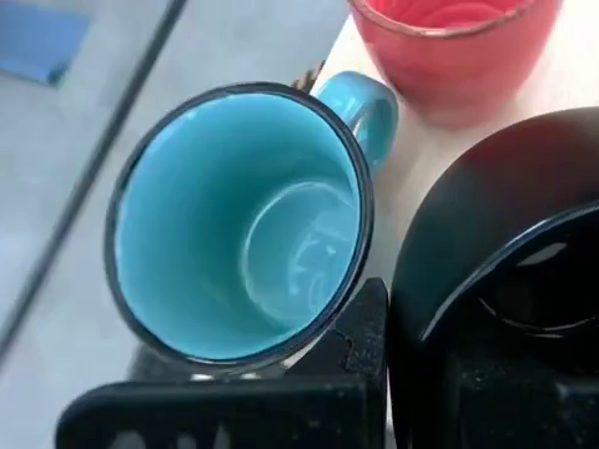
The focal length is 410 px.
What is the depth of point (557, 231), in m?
0.069
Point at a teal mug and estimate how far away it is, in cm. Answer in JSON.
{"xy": [240, 213], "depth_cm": 20.7}
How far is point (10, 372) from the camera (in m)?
1.251
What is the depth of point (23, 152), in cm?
140.5
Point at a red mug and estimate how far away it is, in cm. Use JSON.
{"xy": [453, 49], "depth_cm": 16.4}
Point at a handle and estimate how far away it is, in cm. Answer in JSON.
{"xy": [360, 99], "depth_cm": 19.5}
